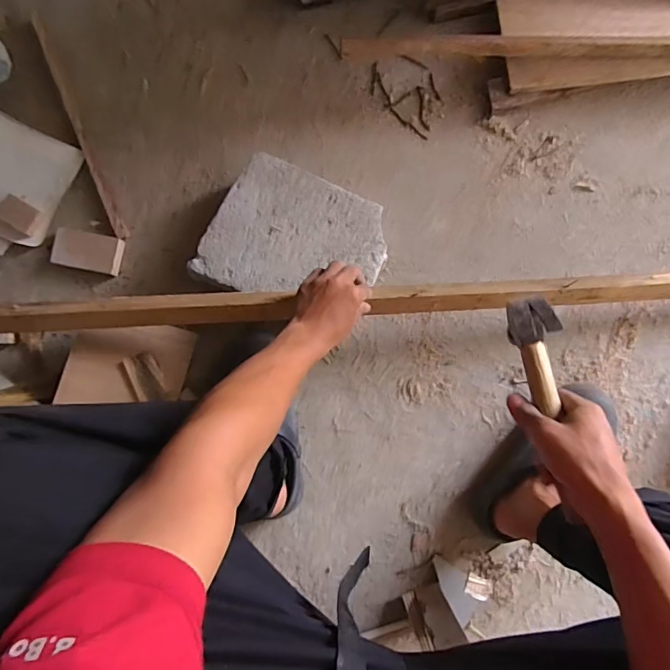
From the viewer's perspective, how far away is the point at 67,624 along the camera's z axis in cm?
21.2

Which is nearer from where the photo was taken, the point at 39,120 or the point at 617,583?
the point at 617,583

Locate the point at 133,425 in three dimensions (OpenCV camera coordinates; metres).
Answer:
(-0.166, 0.077, 0.395)

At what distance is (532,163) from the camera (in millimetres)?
765

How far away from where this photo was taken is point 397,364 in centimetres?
73.6

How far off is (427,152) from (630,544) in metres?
0.637

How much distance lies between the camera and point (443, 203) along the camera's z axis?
2.513ft

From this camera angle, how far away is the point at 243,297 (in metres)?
0.651

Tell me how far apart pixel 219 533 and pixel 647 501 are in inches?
21.99

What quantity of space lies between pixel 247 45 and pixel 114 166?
0.289m

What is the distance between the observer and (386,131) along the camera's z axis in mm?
776

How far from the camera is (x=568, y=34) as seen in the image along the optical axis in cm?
73.5

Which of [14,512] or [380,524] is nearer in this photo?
[14,512]

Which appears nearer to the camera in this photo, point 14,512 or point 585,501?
point 14,512

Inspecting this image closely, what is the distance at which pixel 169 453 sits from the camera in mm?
308

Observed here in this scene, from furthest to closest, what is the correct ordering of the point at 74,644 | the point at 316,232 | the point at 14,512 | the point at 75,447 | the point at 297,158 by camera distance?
the point at 297,158, the point at 316,232, the point at 75,447, the point at 14,512, the point at 74,644

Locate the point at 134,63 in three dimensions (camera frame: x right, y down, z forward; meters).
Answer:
(-0.314, -0.427, 0.795)

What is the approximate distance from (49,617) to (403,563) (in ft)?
1.931

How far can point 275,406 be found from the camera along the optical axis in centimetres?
39.7

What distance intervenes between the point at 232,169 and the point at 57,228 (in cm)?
28.2

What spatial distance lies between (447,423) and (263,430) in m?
0.425

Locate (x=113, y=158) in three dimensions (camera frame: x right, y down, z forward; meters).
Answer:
(-0.339, -0.269, 0.766)

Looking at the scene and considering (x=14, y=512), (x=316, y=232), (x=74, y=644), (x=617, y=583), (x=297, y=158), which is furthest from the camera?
(x=297, y=158)
